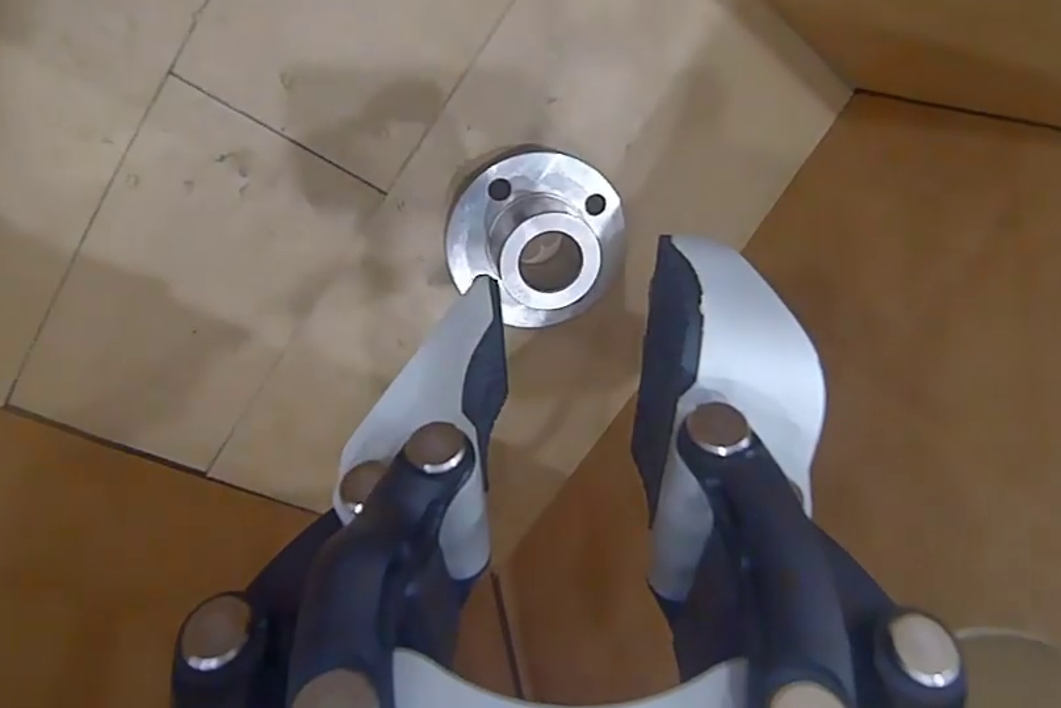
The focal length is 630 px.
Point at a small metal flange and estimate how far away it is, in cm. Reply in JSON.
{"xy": [536, 222], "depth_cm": 17.4}
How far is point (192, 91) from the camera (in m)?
0.161
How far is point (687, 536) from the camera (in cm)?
8.5
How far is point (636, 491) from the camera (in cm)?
21.1
